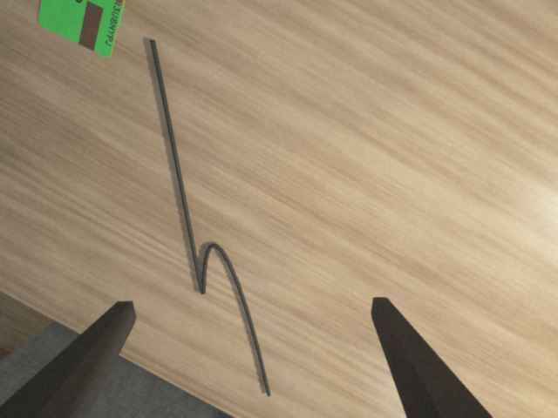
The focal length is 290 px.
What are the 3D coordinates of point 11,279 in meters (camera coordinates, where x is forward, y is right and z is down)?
(0.262, -0.240, 0.063)

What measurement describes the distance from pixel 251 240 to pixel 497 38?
0.201 meters

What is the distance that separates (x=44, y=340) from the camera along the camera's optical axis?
59.1 cm

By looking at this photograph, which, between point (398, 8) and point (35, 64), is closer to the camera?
point (398, 8)

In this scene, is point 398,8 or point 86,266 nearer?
point 398,8

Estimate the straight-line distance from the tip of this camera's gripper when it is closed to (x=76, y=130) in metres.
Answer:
0.198

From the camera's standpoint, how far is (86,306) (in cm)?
26.0

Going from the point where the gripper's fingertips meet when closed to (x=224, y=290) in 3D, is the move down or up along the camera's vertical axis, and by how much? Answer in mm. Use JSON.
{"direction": "down", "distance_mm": 27}

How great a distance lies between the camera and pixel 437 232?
20.5 cm

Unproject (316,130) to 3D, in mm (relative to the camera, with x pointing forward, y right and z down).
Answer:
(196, 25, -53)

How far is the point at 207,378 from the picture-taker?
26.6 centimetres

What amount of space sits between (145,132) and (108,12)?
78 millimetres

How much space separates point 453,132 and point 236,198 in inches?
5.97

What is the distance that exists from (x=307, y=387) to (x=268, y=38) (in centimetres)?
27.5

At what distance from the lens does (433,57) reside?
177 millimetres

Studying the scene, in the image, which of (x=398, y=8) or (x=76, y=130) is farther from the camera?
(x=76, y=130)

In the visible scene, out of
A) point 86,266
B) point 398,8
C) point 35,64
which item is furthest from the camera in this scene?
point 86,266

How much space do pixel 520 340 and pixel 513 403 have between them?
0.061 metres

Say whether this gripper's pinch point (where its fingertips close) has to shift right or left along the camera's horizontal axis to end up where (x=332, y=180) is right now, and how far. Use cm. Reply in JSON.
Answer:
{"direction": "right", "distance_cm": 4.8}

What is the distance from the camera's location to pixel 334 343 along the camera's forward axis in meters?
0.240

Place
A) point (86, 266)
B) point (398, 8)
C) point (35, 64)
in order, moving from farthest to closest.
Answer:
1. point (86, 266)
2. point (35, 64)
3. point (398, 8)

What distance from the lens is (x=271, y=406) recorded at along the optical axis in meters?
0.267

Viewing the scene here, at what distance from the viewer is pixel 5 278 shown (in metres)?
0.262

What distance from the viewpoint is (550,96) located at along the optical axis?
0.175m

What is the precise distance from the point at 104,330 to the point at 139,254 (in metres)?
0.153

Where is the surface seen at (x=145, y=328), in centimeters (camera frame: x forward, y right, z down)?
(25.9, -11.9, 10.7)

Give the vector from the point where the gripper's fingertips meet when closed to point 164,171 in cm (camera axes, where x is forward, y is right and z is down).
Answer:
(10.0, -7.5, -6.7)
